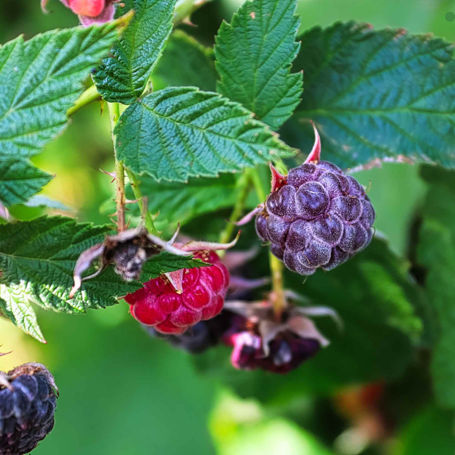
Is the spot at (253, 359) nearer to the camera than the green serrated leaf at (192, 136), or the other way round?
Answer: the green serrated leaf at (192, 136)
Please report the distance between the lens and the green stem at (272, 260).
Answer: around 115 millimetres
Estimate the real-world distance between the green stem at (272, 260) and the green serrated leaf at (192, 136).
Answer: around 26 millimetres
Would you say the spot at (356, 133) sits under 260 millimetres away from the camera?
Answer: yes
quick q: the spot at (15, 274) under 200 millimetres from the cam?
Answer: yes
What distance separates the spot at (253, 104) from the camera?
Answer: around 106 millimetres
